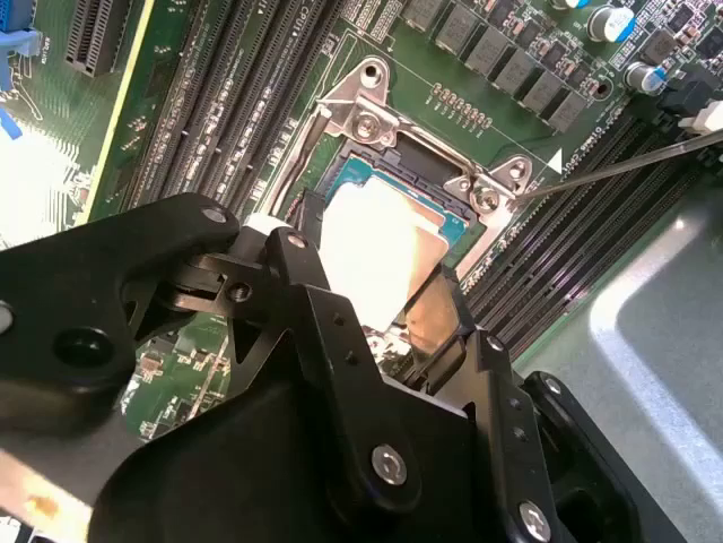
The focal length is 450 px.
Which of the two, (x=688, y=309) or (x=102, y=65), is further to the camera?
(x=688, y=309)

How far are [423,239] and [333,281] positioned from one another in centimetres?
3.3

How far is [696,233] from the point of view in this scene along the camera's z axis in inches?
6.06

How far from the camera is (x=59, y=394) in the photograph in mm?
54

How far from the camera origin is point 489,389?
0.10 metres

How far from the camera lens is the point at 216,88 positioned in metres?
0.12

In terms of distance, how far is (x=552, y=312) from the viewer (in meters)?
0.18

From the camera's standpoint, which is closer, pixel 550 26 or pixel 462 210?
pixel 550 26

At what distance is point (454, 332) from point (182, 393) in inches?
4.99

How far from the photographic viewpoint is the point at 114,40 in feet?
0.38

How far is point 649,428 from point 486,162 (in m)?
0.10

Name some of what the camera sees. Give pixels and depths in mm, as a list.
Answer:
- thin metal lever (635, 164): 108 mm

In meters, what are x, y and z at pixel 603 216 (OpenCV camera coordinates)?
(0.085, -0.019, 0.154)

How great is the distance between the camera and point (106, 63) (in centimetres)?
11.8

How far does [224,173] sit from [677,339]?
0.16 metres

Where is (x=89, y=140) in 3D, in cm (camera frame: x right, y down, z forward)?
(-8.2, -3.9, 13.3)

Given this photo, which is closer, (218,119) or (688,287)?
(218,119)

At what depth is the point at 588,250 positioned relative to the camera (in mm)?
161
